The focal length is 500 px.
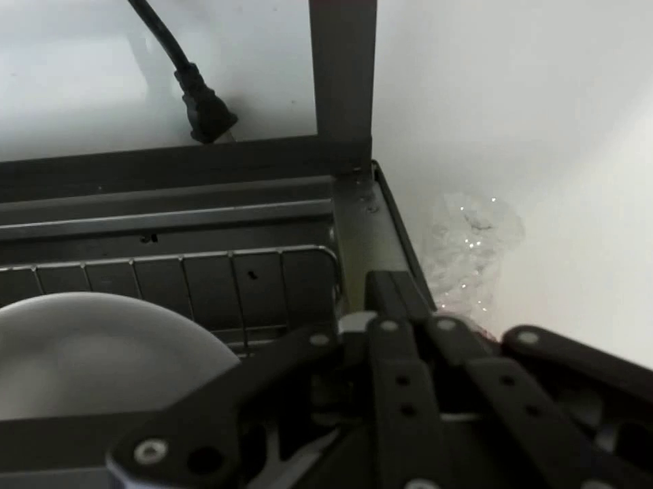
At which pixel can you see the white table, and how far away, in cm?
(624, 225), 33.8 cm

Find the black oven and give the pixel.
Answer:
(366, 238)

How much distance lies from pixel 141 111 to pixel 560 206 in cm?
27.1

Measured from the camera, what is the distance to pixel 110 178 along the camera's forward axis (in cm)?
27.6

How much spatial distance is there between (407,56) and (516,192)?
11.2 centimetres

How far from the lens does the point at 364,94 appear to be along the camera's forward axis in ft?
0.806

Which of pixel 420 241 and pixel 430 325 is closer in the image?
pixel 430 325

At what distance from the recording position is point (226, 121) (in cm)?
28.9

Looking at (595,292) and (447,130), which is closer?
(447,130)

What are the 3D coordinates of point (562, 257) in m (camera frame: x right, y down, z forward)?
(0.159, 0.009, 0.347)

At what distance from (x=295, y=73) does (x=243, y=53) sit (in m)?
0.031

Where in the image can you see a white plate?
(58, 352)

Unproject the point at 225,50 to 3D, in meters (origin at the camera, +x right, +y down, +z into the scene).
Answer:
(-0.058, -0.110, 0.281)

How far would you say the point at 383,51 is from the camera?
28.6cm

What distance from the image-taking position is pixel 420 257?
0.343m

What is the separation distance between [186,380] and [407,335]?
0.400 feet

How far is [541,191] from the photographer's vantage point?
32.6 cm

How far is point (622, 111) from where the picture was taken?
0.306m

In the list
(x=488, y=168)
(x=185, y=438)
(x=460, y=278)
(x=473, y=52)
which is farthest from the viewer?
(x=460, y=278)

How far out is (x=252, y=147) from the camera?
26.9 cm
